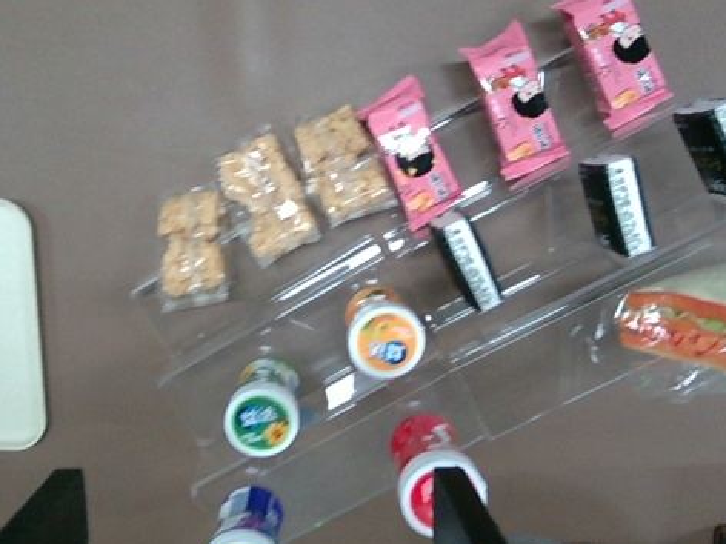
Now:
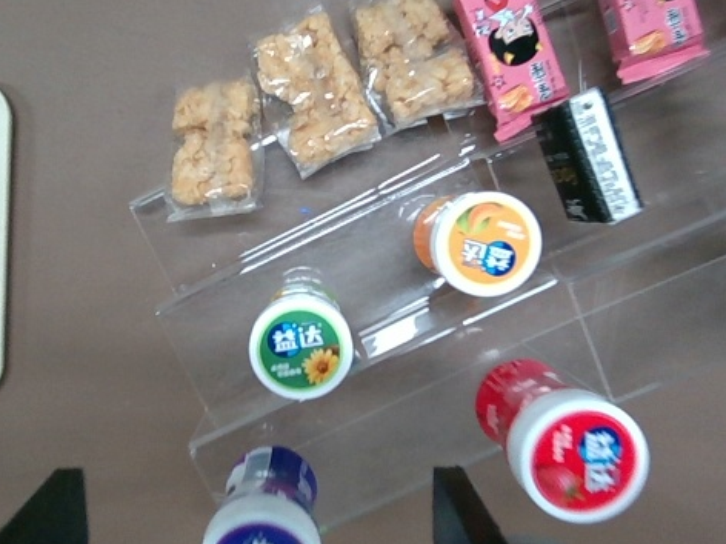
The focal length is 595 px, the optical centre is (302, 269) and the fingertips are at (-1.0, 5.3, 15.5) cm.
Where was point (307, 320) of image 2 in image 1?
[264, 403]
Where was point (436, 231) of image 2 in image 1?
[349, 334]
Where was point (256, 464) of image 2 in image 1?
[237, 503]
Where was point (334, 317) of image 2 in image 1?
[283, 398]
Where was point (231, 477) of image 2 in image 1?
[221, 511]
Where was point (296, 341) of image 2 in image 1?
[257, 418]
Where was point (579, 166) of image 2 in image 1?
[455, 272]
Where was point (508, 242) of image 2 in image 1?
[400, 340]
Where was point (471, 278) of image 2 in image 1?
[376, 367]
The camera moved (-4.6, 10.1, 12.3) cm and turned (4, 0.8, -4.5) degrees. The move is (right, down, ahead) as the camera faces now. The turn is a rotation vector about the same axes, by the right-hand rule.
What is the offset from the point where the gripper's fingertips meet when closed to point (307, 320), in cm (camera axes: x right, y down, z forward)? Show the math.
Match in image 1: (264, 403)
Lens distortion: small
Without the rotation = (264, 403) rotated by (-4, -0.8, 4.5) degrees = (243, 444)
Disparity in y = 444 - 320 = 124 px
Pixels from centre = 444 - 269 = 175 px
Depth = (focal length * move down - pixels from centre * move ahead) / disparity = (595 * 10.1 - 175 * 12.3) / 124 = (6009.5 - 2152.5) / 124 = 3857 / 124 = 31.1 cm
Right of the camera = (x - centre x) * depth / focal length = (307 - 302) * 31.1 / 595 = 0.3 cm
Down from the camera = (y - centre y) * depth / focal length = (320 - 269) * 31.1 / 595 = 2.7 cm
Offset = (right, down, depth) - fingertips = (0.3, 2.7, 31.1) - (-1.0, 5.3, 15.5) = (1.3, -2.6, 15.6) cm
Between the fingers? no
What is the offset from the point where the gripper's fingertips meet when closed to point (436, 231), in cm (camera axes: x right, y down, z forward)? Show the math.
Match in image 1: (349, 334)
Lens distortion: small
Without the rotation = (349, 334) rotated by (-4, -0.8, 4.5) degrees = (334, 380)
Disparity in y = 380 - 231 = 149 px
Pixels from centre = 380 - 269 = 111 px
Depth = (focal length * move down - pixels from centre * move ahead) / disparity = (595 * 10.1 - 111 * 12.3) / 149 = (6009.5 - 1365.3) / 149 = 4644.2 / 149 = 31.2 cm
Right of the camera = (x - centre x) * depth / focal length = (436 - 302) * 31.2 / 595 = 7.0 cm
Down from the camera = (y - centre y) * depth / focal length = (231 - 269) * 31.2 / 595 = -2.0 cm
Offset = (right, down, depth) - fingertips = (7.0, -2.0, 31.2) - (-1.0, 5.3, 15.5) = (8.0, -7.3, 15.7) cm
Between the fingers? no
